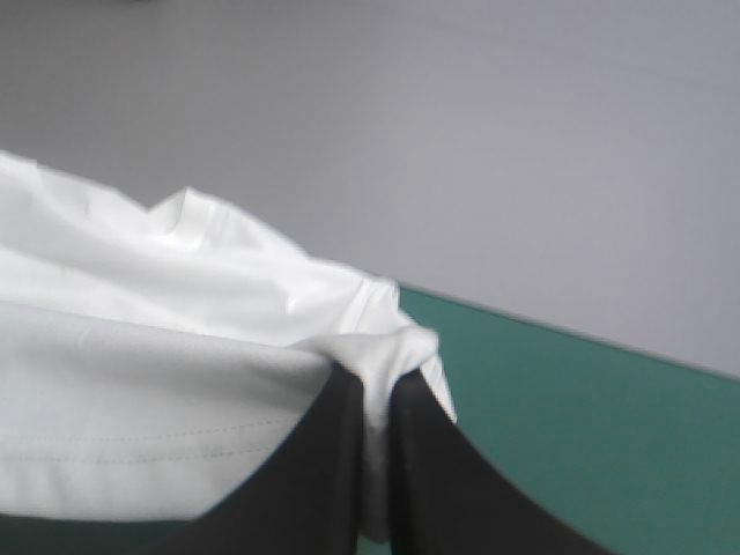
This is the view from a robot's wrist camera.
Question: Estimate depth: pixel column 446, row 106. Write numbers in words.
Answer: five hundred seventy-eight millimetres

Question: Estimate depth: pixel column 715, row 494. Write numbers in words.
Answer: three hundred fifty-nine millimetres

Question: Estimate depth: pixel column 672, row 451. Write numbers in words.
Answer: three hundred seventy-three millimetres

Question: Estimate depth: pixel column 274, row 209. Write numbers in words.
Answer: four hundred sixty-seven millimetres

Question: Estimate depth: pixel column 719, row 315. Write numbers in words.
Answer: four hundred sixty millimetres

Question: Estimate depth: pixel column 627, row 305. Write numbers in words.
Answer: four hundred fifty millimetres

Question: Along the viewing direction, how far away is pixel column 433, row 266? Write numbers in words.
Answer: four hundred forty-nine millimetres

